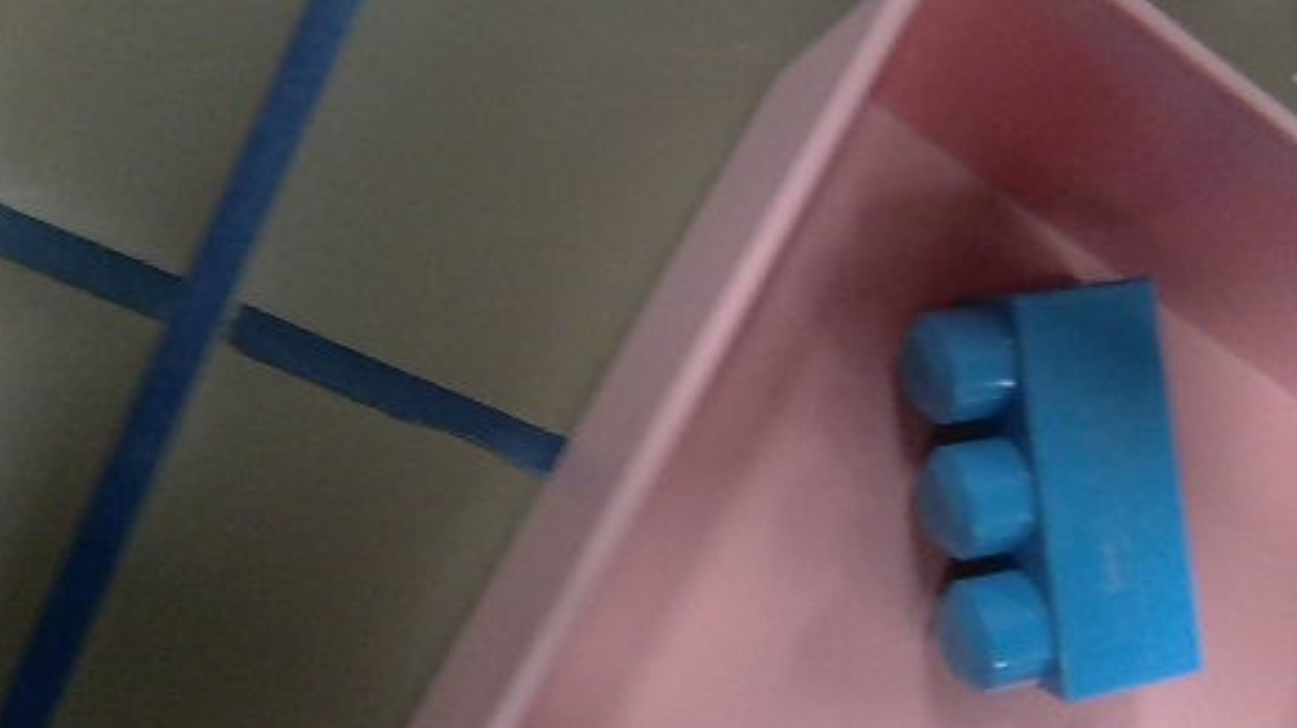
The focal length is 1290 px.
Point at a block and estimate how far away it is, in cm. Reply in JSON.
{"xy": [1050, 492], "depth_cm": 30.7}
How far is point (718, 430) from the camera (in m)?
0.313
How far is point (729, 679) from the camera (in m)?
0.314
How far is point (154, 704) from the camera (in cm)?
28.1
